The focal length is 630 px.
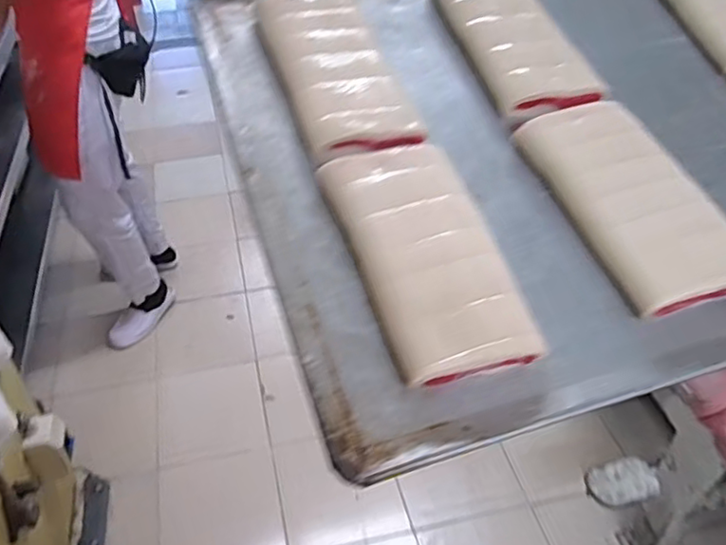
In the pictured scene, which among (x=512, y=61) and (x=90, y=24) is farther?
(x=90, y=24)

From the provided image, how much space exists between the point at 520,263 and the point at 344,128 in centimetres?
12.1

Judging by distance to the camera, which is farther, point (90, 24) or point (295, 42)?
point (90, 24)

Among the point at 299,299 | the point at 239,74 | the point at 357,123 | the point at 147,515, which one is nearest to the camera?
the point at 299,299

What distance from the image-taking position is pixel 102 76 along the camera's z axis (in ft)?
4.812

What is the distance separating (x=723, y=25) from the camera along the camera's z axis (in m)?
0.454

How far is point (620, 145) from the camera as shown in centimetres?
36.6

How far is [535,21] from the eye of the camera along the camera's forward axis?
42.1 cm

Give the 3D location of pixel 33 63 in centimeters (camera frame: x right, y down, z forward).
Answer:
(-79.4, -50.4, 143.6)

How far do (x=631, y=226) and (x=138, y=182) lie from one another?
5.828 feet

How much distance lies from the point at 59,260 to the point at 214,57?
2062 mm

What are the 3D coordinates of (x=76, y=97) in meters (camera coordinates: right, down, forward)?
(-0.689, -0.421, 1.444)

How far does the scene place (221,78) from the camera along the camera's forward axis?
373 millimetres

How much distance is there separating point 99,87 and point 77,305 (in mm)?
984

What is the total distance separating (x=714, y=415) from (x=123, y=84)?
5.007 feet

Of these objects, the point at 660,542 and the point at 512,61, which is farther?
the point at 660,542

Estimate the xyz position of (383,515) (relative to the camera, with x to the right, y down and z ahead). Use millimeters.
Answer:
(47, 585, 1564)

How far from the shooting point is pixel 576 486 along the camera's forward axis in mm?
1604

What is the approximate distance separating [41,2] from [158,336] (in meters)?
1.001

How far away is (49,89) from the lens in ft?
4.779

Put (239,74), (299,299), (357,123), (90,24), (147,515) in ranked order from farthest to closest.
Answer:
(147,515)
(90,24)
(239,74)
(357,123)
(299,299)

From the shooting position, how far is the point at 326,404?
0.278 meters

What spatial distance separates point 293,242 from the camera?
1.055 ft
